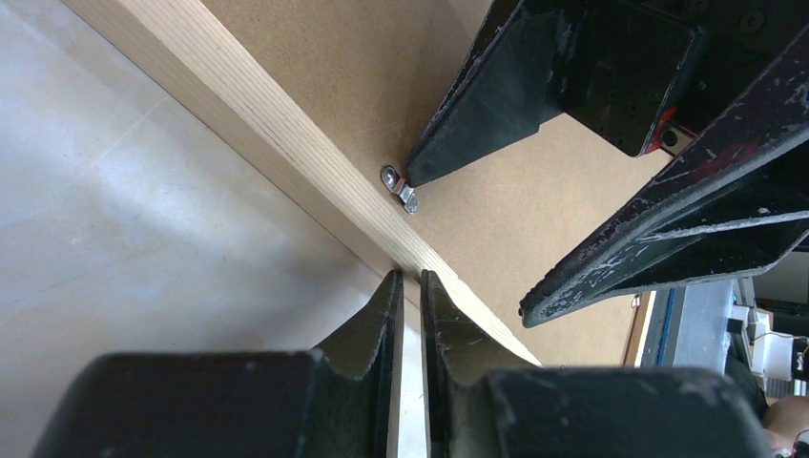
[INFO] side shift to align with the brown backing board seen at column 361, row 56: 17 millimetres left
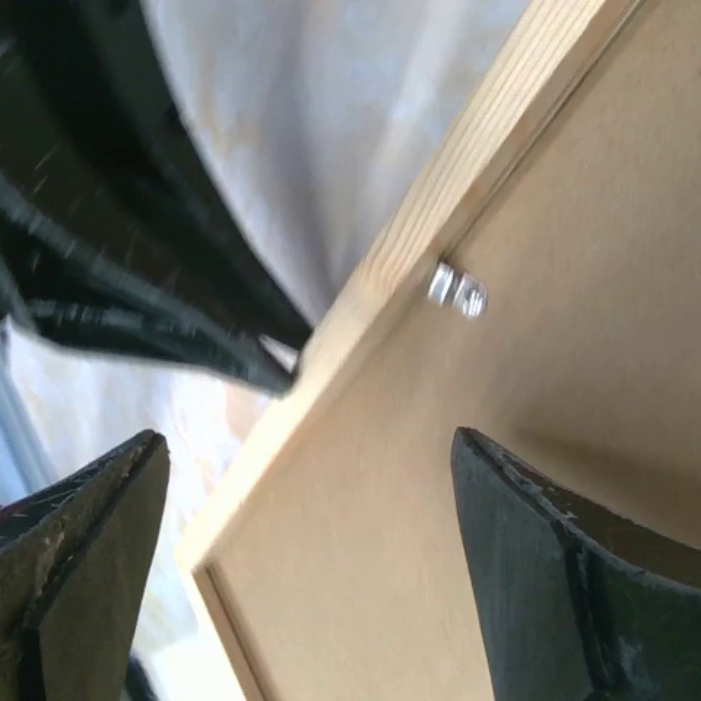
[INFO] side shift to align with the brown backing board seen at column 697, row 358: 75 millimetres right
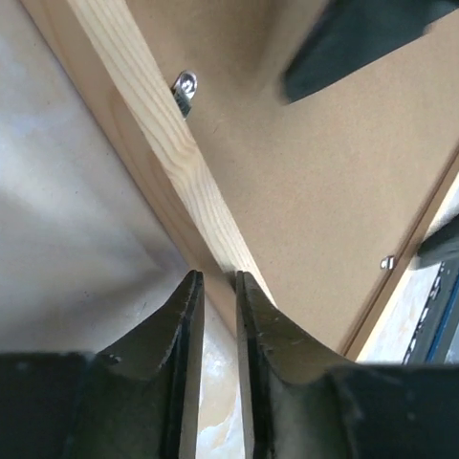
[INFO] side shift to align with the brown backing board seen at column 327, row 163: 54 millimetres right
